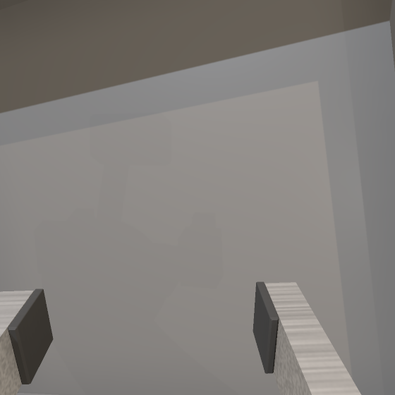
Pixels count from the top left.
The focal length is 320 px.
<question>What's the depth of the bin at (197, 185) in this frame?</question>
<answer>The depth is 0.203 m.</answer>
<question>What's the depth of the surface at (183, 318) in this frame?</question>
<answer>The depth is 0.214 m.</answer>
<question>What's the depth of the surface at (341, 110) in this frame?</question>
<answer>The depth is 0.178 m.</answer>
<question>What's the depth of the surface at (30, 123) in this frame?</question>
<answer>The depth is 0.230 m.</answer>
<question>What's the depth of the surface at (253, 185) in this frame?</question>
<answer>The depth is 0.194 m.</answer>
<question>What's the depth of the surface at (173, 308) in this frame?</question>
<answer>The depth is 0.215 m.</answer>
